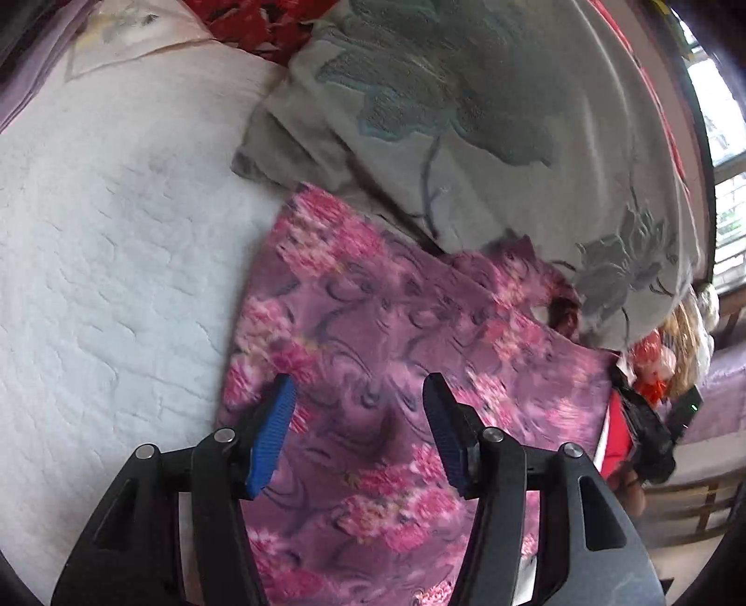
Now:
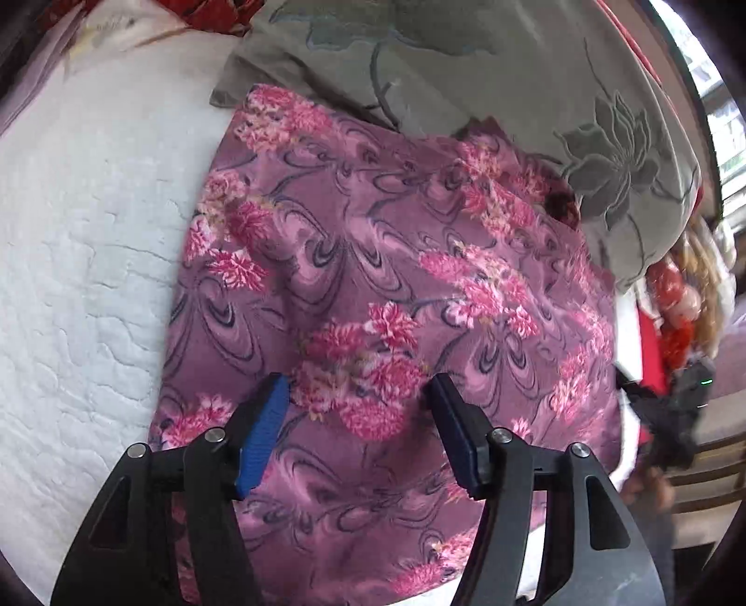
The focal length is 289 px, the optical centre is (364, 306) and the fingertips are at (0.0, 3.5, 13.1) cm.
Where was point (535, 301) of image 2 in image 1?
[520, 416]
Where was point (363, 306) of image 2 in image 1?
[408, 447]
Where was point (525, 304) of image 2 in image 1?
[510, 424]
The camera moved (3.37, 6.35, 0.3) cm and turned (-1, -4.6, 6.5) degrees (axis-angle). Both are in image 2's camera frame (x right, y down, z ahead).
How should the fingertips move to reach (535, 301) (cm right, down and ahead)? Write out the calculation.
In image 1: (520, 416)
Lens distortion: too large to triangulate
Estimated depth ~ 16.6 cm
Right of the camera ~ 11.2 cm
Down from the camera ~ -0.3 cm
Offset = (right, down, depth) - fingertips = (11.2, -0.3, 16.6) - (0.0, 3.5, 13.1) = (11.2, -3.8, 3.5) cm
Between the fingers? no
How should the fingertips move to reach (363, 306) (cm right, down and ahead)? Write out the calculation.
In image 1: (408, 447)
Lens distortion: too large to triangulate
Estimated depth ~ 11.7 cm
Right of the camera = (x - centre x) * depth / focal length = (363 - 364) * 11.7 / 289 = 0.0 cm
Down from the camera = (y - centre y) * depth / focal length = (306 - 306) * 11.7 / 289 = 0.0 cm
Offset = (right, down, depth) - fingertips = (0.0, 0.0, 11.7) - (0.0, 3.5, 13.1) = (0.0, -3.5, -1.4) cm
Between the fingers? no
